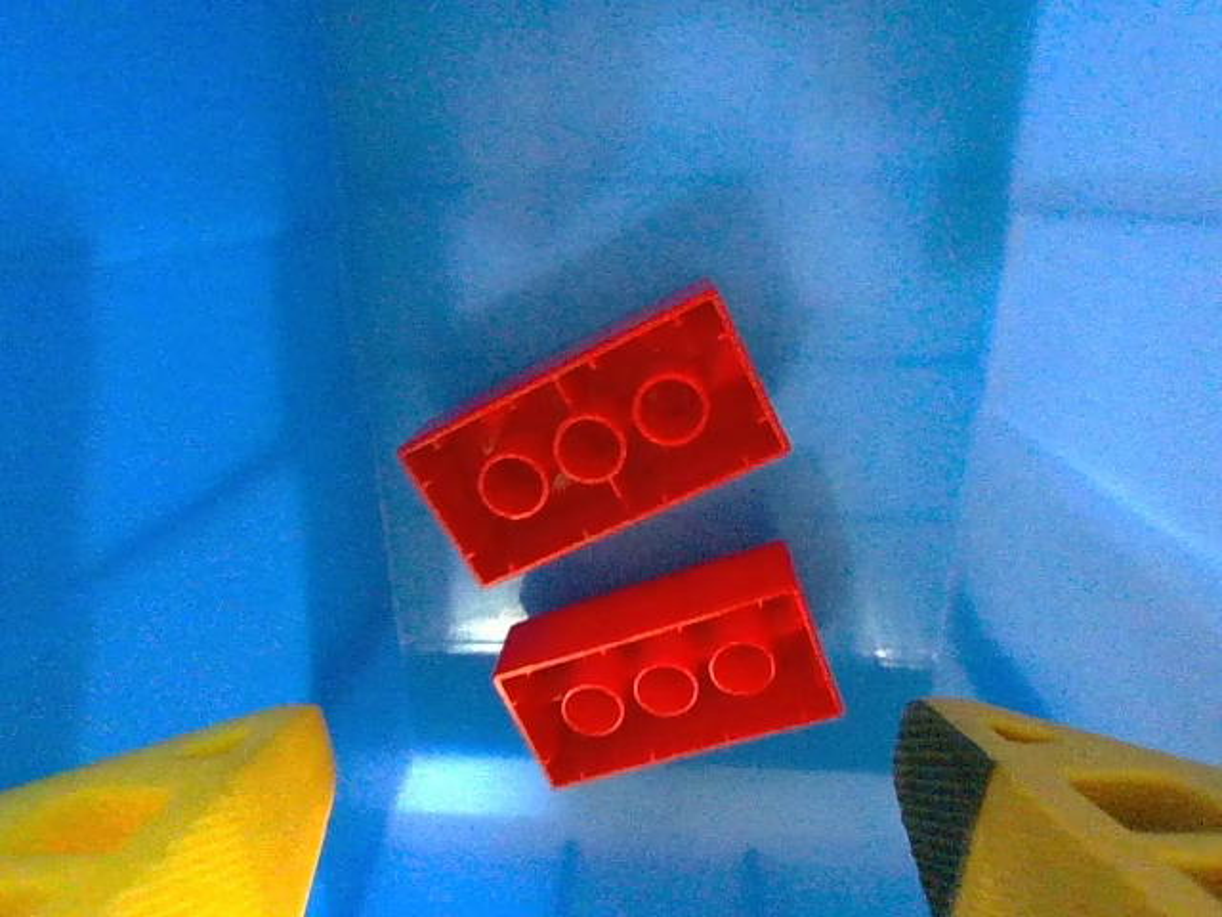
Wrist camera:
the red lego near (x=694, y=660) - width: 3.6 centimetres
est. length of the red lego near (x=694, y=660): 6.4 centimetres
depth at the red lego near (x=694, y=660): 15.1 centimetres
